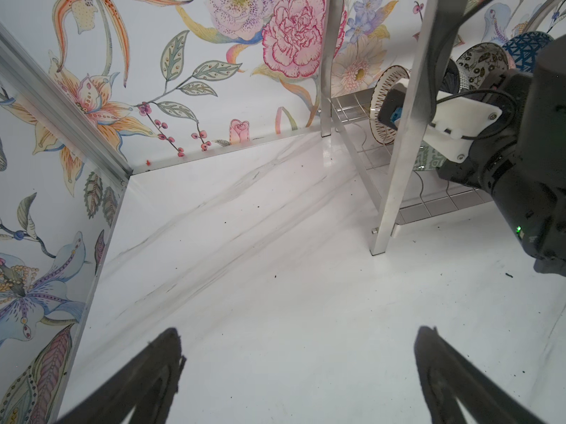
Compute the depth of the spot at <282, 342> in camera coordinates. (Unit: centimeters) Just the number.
30.3
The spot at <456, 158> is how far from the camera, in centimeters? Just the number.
22.6
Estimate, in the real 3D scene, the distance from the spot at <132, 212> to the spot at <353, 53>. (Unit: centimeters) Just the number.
51.5
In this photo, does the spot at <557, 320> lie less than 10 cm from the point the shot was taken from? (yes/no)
No
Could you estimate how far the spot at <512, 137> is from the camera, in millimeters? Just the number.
179
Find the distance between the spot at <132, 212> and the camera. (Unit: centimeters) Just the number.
47.1
